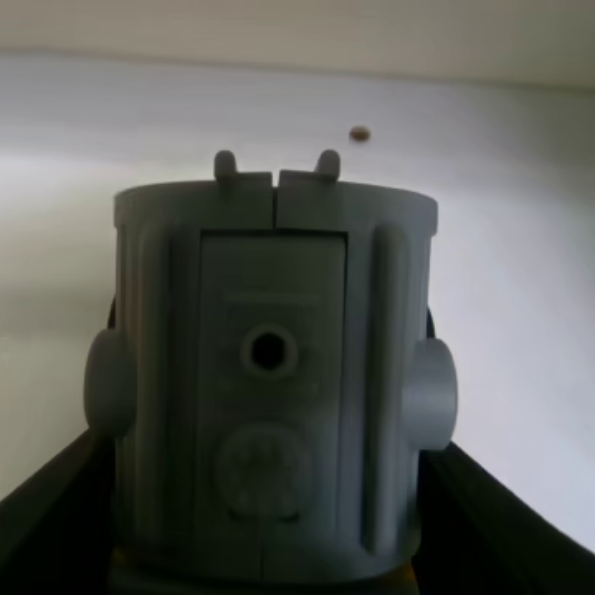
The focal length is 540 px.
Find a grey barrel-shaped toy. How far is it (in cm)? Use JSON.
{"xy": [270, 377], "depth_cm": 6.5}
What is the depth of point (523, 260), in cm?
17.3
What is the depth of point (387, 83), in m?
0.220
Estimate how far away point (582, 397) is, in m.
0.150
